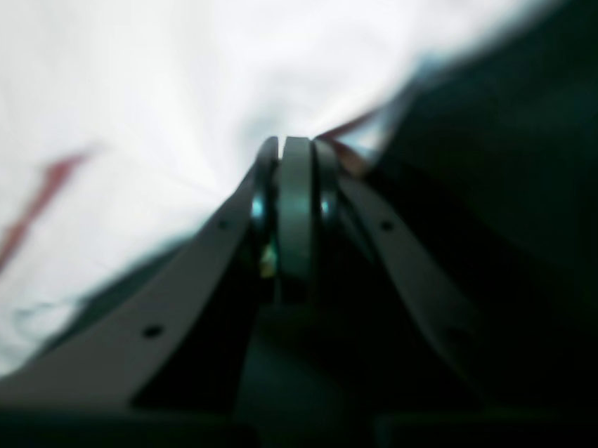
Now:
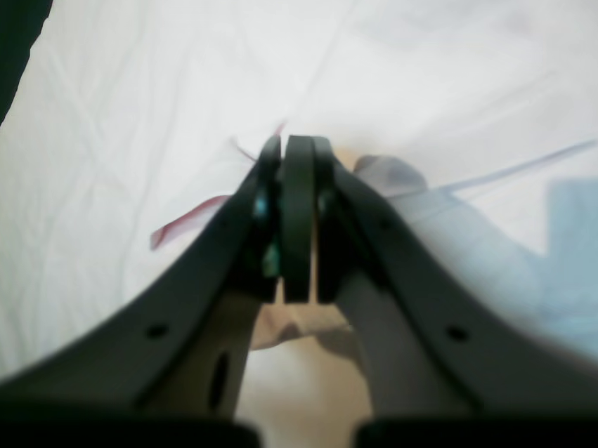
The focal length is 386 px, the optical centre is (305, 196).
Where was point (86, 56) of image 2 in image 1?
out of view
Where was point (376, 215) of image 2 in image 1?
on the gripper
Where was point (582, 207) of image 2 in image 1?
out of view
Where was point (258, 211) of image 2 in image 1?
on the gripper
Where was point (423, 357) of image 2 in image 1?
on the gripper
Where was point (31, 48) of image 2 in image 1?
out of view
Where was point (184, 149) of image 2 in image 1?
out of view
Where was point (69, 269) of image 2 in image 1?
out of view
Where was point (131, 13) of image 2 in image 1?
out of view
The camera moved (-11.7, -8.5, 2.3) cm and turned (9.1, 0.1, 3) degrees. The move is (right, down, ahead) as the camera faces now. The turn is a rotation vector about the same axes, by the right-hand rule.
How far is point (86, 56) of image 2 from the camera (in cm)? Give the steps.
Same point in image 1: out of view, so can't triangulate
Depth: about 25.5 cm
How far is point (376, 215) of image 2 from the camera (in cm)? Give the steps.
Same point in image 1: it moves with the camera, so can't triangulate
Depth: about 8.7 cm
